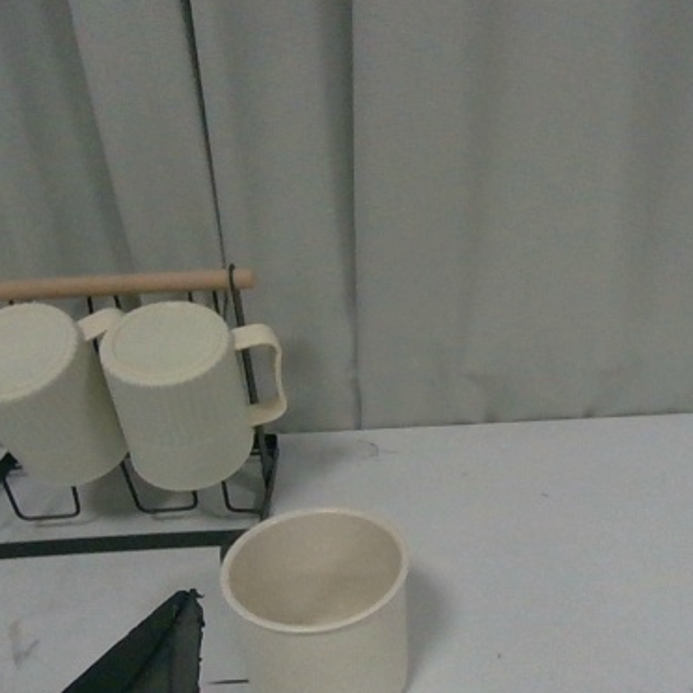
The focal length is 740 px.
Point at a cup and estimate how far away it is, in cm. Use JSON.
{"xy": [312, 582], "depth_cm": 44.4}
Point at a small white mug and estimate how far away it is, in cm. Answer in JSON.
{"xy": [27, 371], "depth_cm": 42.3}
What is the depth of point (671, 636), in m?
0.446
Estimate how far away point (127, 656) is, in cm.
8.3
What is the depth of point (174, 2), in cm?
44.3
